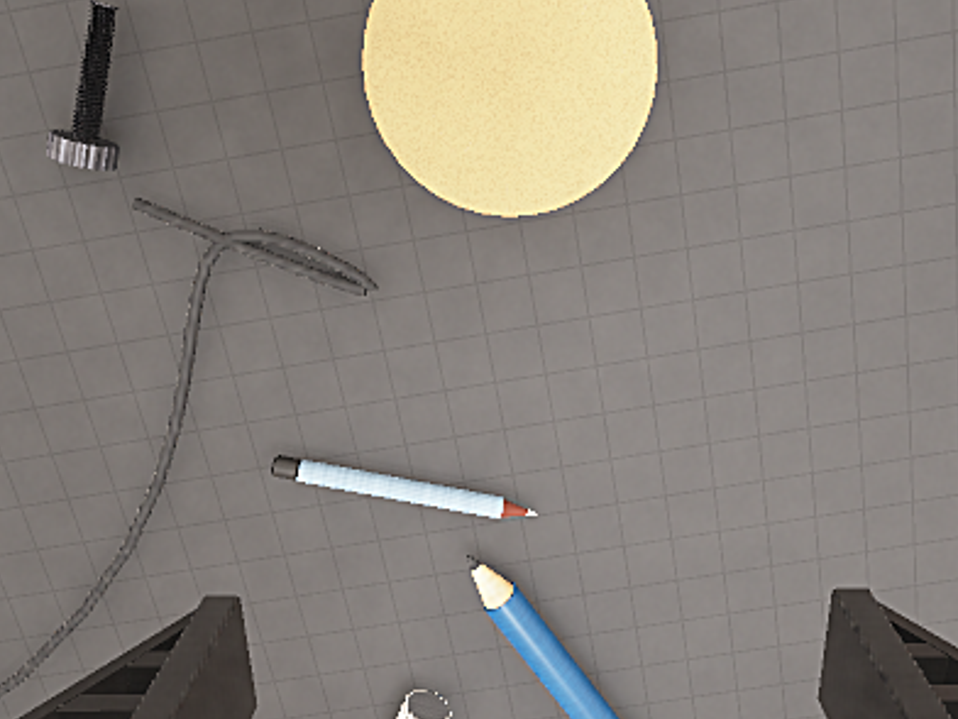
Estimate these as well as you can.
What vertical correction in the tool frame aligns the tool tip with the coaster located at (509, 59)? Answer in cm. On the wrist cam picture, the coaster located at (509, 59) is away from where the fingers aim, vertically, by 7.5cm up.
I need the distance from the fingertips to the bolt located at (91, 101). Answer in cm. Right now, the bolt located at (91, 101) is 21.8cm from the gripper tips.
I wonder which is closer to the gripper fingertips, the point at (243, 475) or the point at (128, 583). The jaws are nearer to one of the point at (243, 475) and the point at (128, 583), namely the point at (243, 475).
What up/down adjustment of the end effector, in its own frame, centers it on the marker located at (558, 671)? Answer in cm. In the gripper's frame, the marker located at (558, 671)'s up/down displacement from the approach line is 13.7cm down.
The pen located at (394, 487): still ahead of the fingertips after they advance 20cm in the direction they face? no
